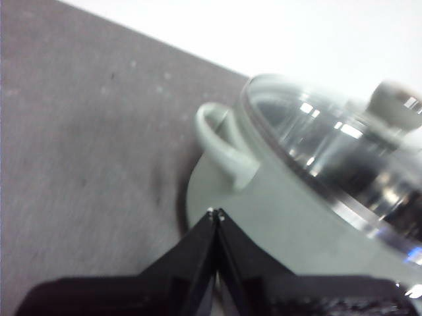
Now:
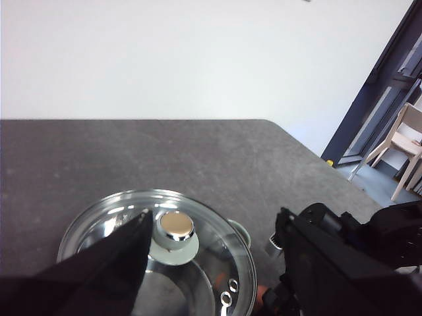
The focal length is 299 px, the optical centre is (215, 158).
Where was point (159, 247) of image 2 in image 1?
[375, 120]
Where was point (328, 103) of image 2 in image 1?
out of view
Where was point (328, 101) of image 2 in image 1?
out of view
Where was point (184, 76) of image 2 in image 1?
[348, 51]
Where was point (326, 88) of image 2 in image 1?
out of view
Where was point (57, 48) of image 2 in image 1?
out of view
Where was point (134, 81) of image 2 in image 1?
[296, 41]
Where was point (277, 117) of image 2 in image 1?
out of view
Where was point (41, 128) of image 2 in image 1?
[198, 59]
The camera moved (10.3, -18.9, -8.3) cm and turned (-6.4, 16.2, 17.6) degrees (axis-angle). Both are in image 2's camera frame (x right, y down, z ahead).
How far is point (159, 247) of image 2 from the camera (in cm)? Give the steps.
Match in image 1: (375, 120)
Lens distortion: small
With the camera's turn undone = (375, 120) rotated by (6.4, -16.2, -17.6) degrees = (260, 59)
Disparity in y = 59 - 247 = -188 px
Pixels from centre = 59 - 158 = -99 px
Depth = (focal length * move down - pixels from centre * move ahead) / disparity = (299 * (-18.9) - (-99) * (-8.3)) / (-188) = (-5651.1 - 821.7) / (-188) = -6472.8 / (-188) = 34.4 cm
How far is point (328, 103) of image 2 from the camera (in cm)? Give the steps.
Match in image 1: out of view, so can't triangulate
Depth: about 140.9 cm
